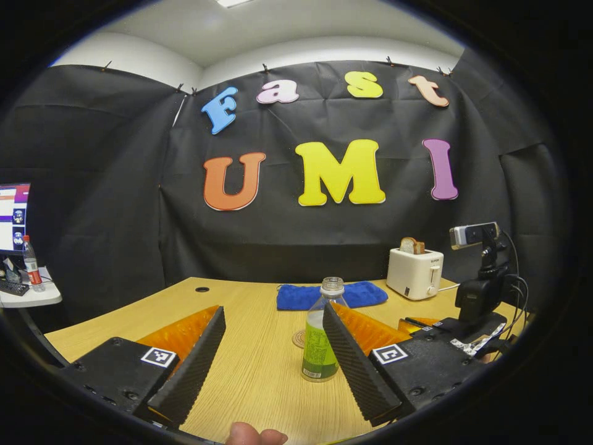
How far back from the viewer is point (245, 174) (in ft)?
2.640

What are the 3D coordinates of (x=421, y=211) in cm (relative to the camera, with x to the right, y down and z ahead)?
(50.3, -5.4, 67.4)

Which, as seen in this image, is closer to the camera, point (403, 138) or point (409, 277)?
point (409, 277)

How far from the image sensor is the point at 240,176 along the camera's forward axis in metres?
0.807

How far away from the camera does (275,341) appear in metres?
0.324

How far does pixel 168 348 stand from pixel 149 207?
93.5cm

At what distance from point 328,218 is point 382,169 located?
1.029 ft

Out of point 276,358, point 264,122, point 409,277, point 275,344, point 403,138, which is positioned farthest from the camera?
point 264,122

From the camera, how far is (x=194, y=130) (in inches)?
35.24

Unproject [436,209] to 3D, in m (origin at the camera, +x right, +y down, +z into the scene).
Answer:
(0.586, -0.063, 0.669)

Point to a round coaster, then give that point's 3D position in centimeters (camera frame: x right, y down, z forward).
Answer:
[299, 339], at (1.4, 26.3, 33.2)

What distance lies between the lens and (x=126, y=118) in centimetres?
58.7

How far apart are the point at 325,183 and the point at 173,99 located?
1.199 meters

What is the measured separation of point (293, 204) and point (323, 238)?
0.183 metres

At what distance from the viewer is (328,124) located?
771 mm

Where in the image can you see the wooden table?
(260, 382)

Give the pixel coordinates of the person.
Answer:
[254,436]

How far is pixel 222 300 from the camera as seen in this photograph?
516 mm

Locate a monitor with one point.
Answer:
(3, 216)

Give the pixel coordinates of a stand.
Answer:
(483, 274)

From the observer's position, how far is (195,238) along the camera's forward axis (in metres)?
0.792

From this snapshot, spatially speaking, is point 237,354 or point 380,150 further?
point 380,150
